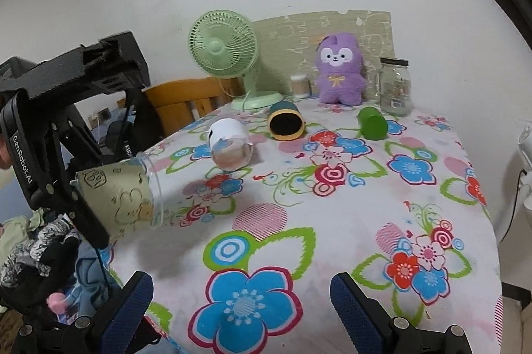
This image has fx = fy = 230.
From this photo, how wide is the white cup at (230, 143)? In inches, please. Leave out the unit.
2.3

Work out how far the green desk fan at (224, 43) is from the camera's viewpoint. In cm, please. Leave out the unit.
48.7

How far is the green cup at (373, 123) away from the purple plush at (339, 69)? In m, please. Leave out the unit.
0.263

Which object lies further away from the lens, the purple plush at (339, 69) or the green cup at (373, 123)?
purple plush

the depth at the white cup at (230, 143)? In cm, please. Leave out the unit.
31.3

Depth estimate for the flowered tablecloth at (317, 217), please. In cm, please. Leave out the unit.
23.2

